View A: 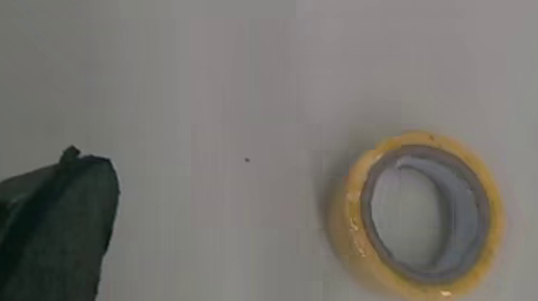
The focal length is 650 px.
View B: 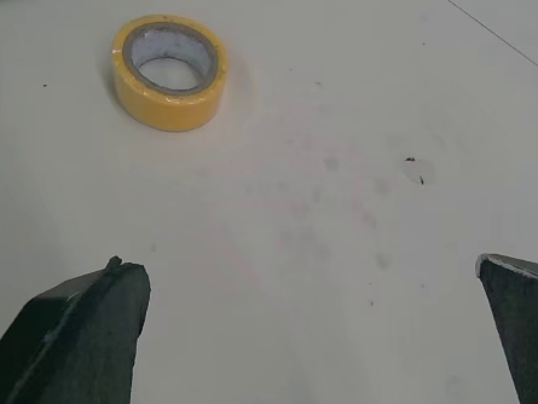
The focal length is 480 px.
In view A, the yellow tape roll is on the right.
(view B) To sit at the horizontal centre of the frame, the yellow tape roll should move right.
